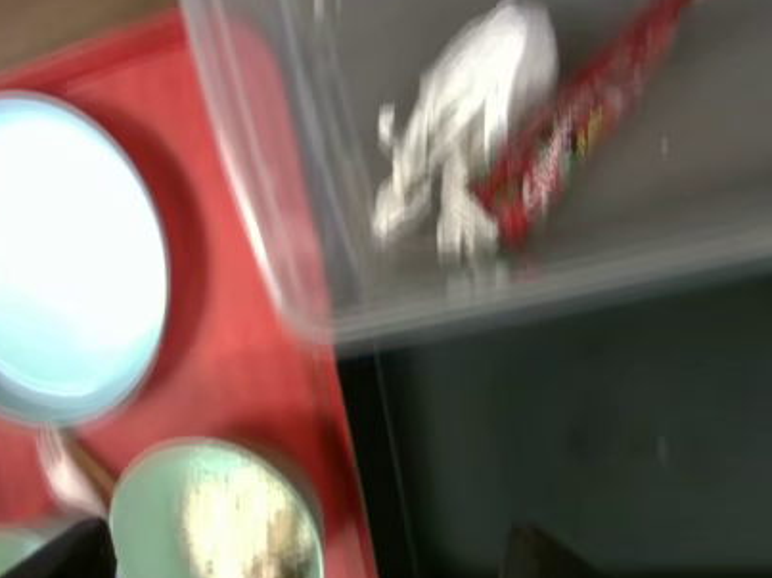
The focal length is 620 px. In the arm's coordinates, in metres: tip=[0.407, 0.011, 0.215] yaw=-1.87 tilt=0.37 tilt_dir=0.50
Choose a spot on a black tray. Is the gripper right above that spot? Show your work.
Black tray: pixel (688, 427)
Where the gripper would land: (429, 316)
Offset right in the image ≈ 0.119 m
Offset up in the image ≈ -0.045 m
Image right, in the arm's axes = (cos(yaw), sin(yaw)) = (cos(-1.87), sin(-1.87)) = (-0.295, -0.956)
Image up, in the arm's axes = (-sin(yaw), cos(yaw)) = (0.956, -0.295)
Move = offset right * image right + offset up * image up = 0.119 * (-0.295, -0.956) + (-0.045) * (0.956, -0.295) = (-0.078, -0.100) m
Target = tip + move = (0.407, 0.011) + (-0.078, -0.100) = (0.329, -0.089) m
Length of the move = sqrt((-0.078)^2 + (-0.100)^2) = 0.127 m
Lined up (within 0.02 m)? 0.127 >= 0.02, so no
